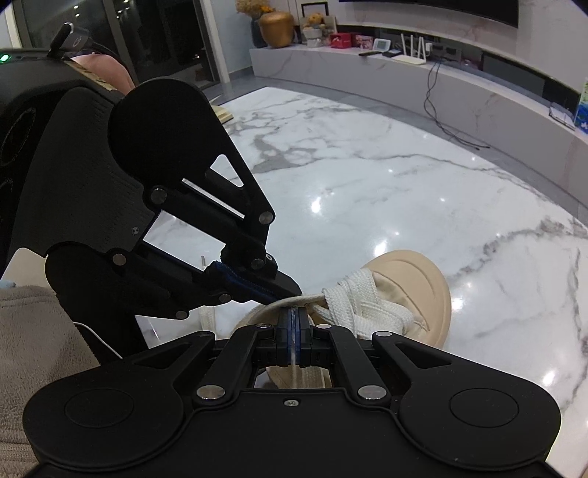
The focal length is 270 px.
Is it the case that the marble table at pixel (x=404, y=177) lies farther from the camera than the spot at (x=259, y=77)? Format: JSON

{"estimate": false}

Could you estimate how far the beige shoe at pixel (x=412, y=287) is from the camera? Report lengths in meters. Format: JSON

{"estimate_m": 0.200}

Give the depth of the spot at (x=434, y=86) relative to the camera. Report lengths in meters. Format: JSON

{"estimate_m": 1.180}

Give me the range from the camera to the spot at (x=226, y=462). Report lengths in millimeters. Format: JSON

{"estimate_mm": 35}

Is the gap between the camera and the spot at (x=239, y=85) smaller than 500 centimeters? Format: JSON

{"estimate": true}

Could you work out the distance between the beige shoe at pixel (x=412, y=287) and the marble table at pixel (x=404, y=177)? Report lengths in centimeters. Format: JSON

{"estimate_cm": 24.4}

